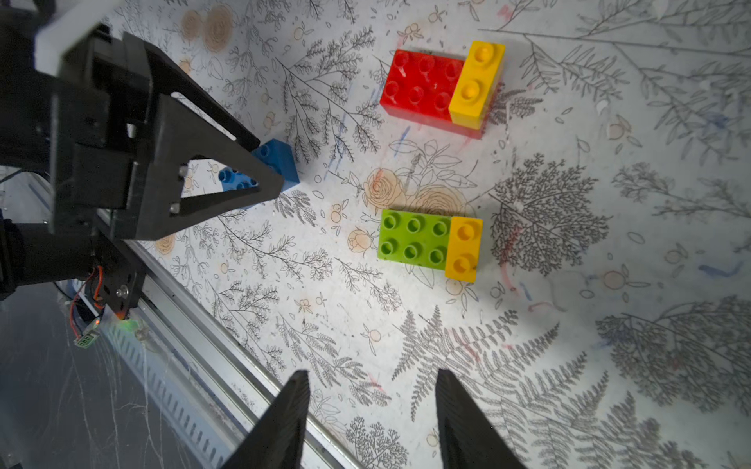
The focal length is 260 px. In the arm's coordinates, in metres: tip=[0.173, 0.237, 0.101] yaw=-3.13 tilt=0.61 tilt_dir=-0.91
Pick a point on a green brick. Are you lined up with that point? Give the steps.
Green brick: at (413, 240)
Going straight down, the gripper lands at: (425, 316)
Error right in the picture ≈ -0.005 m
Error up in the picture ≈ 0.048 m
Picture right, in the arm's axes = (cos(yaw), sin(yaw)) = (cos(-3.13), sin(-3.13)) = (-1.000, -0.012)
Picture up, in the arm's axes = (-sin(yaw), cos(yaw)) = (0.012, -1.000)
Move = error right * picture right + error up * picture up = -0.005 * (-1.000, -0.012) + 0.048 * (0.012, -1.000) = (0.006, -0.048) m
Target = tip + move = (0.173, 0.237) + (0.006, -0.048) = (0.179, 0.189) m
Distance to move = sqrt(0.006^2 + (-0.048)^2) = 0.048 m
Lined up (within 0.02 m)? 0.048 >= 0.02, so no
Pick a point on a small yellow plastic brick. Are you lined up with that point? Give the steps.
Small yellow plastic brick: at (481, 72)
Going straight down, the gripper lands at: (425, 316)
Error right in the picture ≈ 0.035 m
Error up in the picture ≈ 0.124 m
Picture right, in the arm's axes = (cos(yaw), sin(yaw)) = (cos(-3.13), sin(-3.13)) = (-1.000, -0.012)
Picture up, in the arm's axes = (-sin(yaw), cos(yaw)) = (0.012, -1.000)
Move = error right * picture right + error up * picture up = 0.035 * (-1.000, -0.012) + 0.124 * (0.012, -1.000) = (-0.034, -0.124) m
Target = tip + move = (0.173, 0.237) + (-0.034, -0.124) = (0.139, 0.113) m
Distance to move = sqrt((-0.034)^2 + (-0.124)^2) = 0.129 m
Lined up (within 0.02 m)? 0.129 >= 0.02, so no
